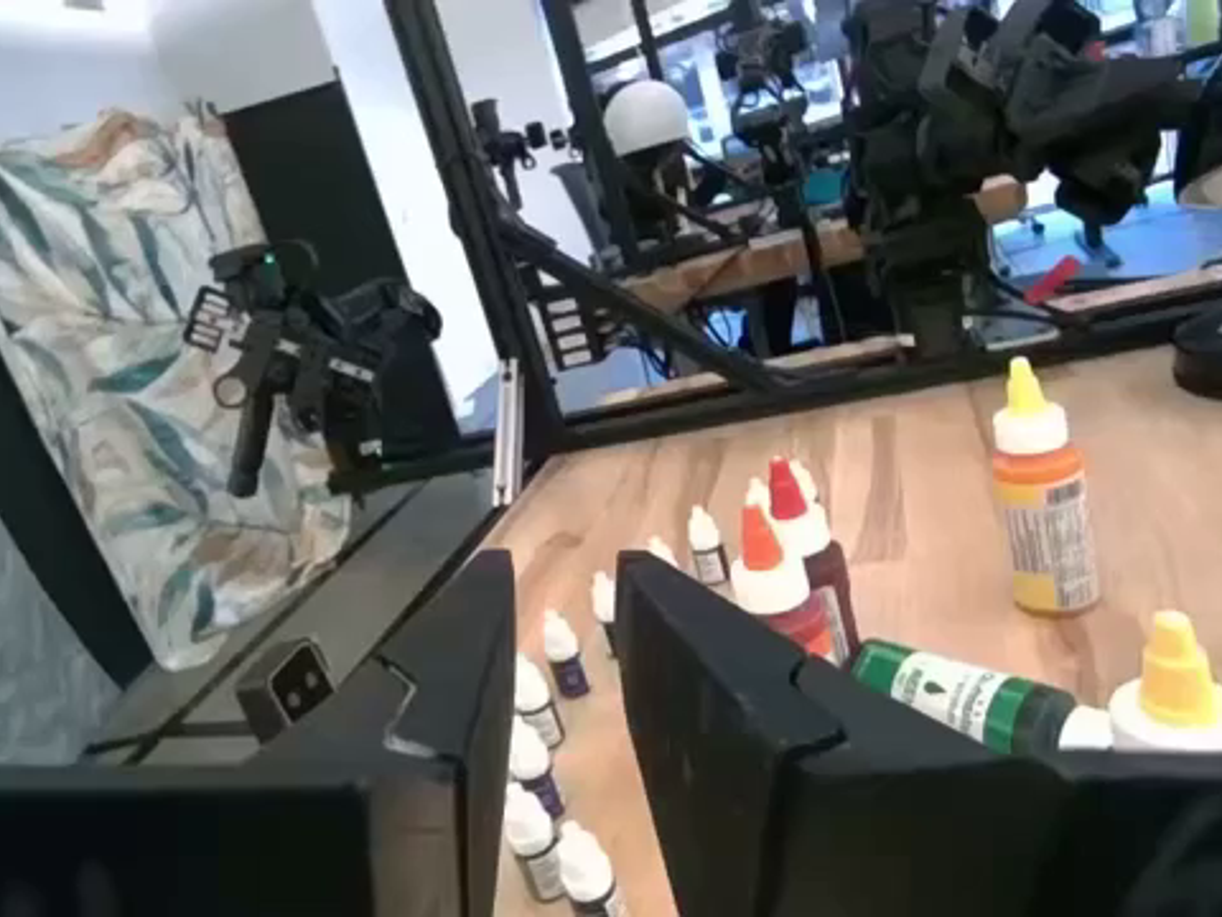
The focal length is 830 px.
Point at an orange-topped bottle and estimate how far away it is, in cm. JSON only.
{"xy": [1039, 469], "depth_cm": 35.5}
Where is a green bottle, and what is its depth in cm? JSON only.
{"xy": [1009, 711], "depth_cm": 29.0}
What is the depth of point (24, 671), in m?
2.272
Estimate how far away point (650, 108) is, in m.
1.708
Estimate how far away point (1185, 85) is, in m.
0.420
